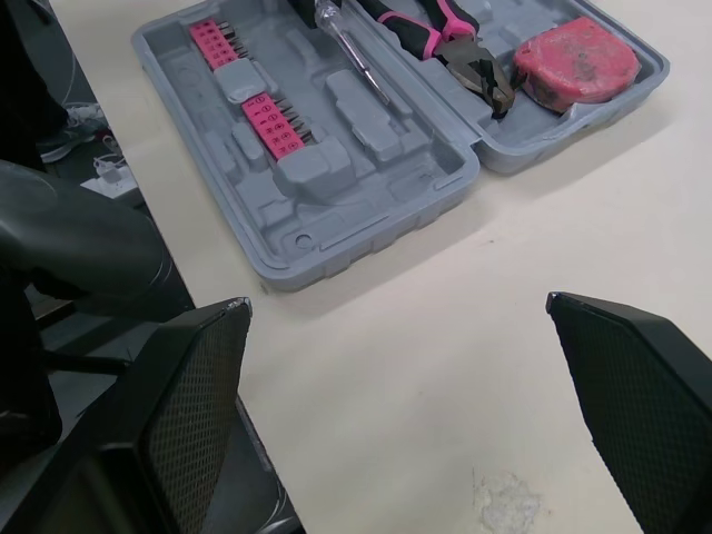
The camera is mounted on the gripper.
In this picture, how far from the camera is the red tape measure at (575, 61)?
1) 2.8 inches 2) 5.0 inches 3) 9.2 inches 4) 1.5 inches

3

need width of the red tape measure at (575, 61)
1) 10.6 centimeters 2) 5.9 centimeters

2

